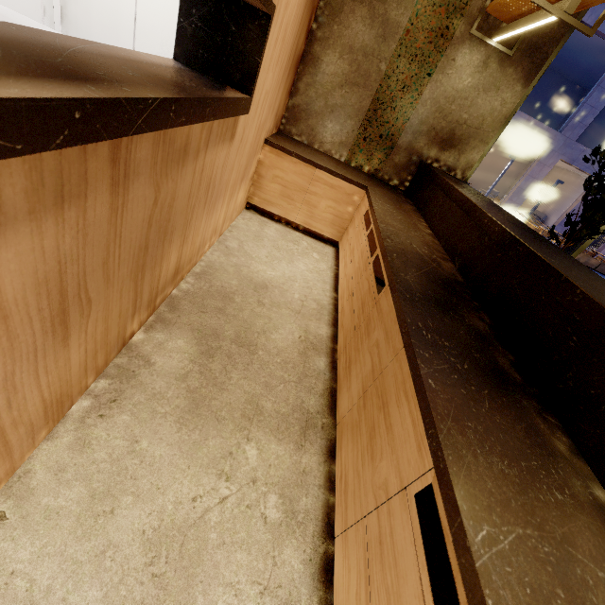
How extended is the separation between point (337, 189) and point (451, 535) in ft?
10.4

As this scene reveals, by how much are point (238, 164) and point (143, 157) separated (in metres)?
1.52

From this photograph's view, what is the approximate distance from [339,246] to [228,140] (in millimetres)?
1870

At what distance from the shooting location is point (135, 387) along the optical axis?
146cm

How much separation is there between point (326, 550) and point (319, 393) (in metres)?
0.77

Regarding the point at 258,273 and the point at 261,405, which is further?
the point at 258,273

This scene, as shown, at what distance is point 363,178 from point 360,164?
467mm

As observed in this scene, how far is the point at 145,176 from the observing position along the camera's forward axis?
1.14 m

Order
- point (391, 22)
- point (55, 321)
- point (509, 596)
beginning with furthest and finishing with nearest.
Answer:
point (391, 22) → point (55, 321) → point (509, 596)

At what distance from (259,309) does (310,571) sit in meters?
1.52

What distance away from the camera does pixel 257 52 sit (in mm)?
1760

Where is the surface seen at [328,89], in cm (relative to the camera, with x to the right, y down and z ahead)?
(30, -246, 349)

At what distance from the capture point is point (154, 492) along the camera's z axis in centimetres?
118

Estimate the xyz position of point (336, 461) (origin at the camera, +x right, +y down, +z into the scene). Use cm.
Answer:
(16, 77, 145)

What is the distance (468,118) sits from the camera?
3.51 m

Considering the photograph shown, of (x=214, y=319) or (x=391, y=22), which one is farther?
(x=391, y=22)

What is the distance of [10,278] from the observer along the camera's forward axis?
73cm

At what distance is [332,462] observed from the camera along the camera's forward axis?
61.2 inches

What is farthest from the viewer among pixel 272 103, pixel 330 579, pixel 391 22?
pixel 391 22

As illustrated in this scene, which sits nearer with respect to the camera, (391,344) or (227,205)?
(391,344)

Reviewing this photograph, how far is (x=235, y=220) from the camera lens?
10.6ft

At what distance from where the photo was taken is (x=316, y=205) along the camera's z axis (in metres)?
3.45

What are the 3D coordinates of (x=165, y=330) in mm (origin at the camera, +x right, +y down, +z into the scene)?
(-807, 165, 1786)
